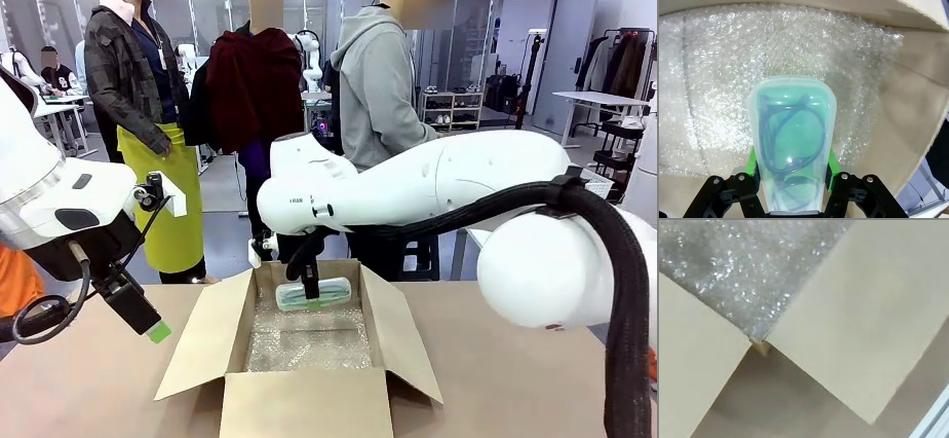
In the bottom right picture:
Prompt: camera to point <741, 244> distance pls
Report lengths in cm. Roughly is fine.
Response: 41 cm

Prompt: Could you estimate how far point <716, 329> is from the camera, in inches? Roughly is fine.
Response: 12 in

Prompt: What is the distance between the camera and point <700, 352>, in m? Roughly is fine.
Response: 0.31 m

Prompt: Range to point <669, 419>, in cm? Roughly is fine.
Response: 32 cm

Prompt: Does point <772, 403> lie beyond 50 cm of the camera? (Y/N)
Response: N

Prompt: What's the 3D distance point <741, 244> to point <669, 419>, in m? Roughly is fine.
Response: 0.19 m

